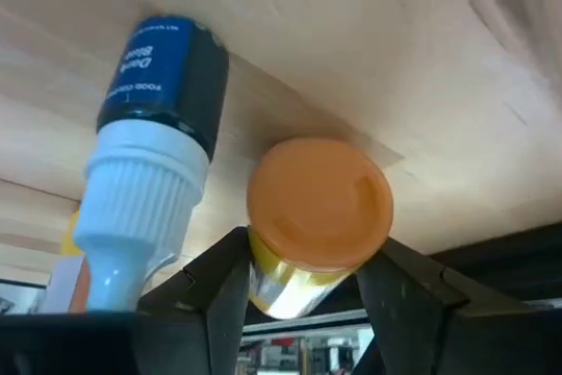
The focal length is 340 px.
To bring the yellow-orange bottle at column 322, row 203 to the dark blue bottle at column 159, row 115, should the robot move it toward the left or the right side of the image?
left
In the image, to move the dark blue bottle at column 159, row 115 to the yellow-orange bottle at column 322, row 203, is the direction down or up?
down
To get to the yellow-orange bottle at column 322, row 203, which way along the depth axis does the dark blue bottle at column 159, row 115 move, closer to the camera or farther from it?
farther
